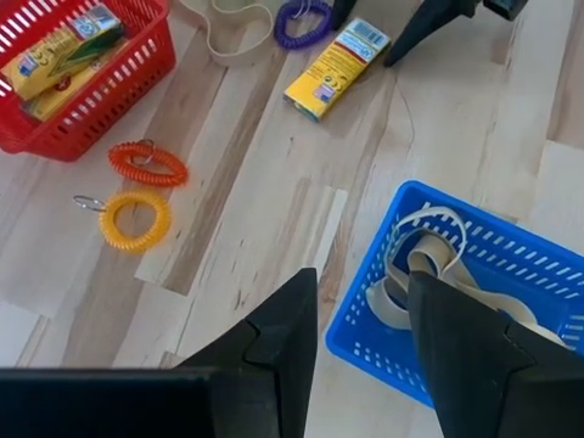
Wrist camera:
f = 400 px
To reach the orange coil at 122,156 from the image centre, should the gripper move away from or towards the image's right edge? Away from.
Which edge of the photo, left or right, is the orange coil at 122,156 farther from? Right.
